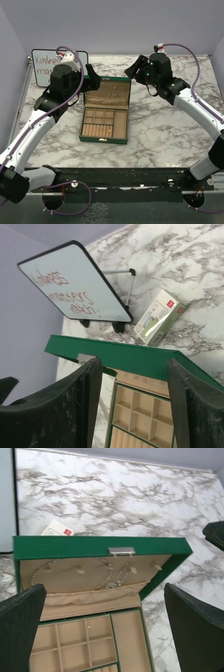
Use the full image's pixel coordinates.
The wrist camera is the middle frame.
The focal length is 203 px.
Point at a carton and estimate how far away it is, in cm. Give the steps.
Location: (160, 316)
Endpoints: (142, 340), (174, 297)
Size in the image = √((174 − 142)² + (340 − 297)²) = 54 px
True size ≈ 11.2 cm
Depth = focal length × true size ÷ size in the image = 203 × 11.2 ÷ 54 = 42.1 cm
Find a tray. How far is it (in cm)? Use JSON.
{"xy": [140, 408], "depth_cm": 40.6}
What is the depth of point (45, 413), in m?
0.062
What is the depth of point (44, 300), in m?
0.714
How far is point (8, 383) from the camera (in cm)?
26.4
